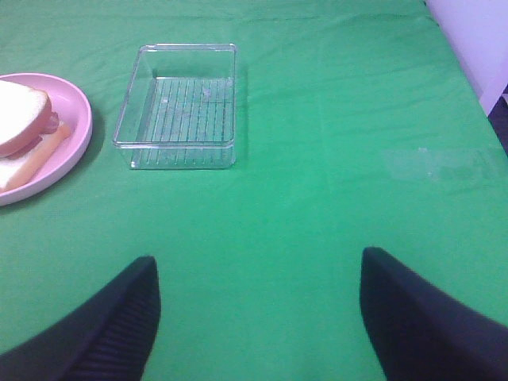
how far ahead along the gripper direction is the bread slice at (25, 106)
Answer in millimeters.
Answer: 351 millimeters
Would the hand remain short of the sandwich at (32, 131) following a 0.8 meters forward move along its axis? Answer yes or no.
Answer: no
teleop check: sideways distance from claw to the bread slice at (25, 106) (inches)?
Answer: 10 inches left
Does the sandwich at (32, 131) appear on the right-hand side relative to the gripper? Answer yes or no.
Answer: no
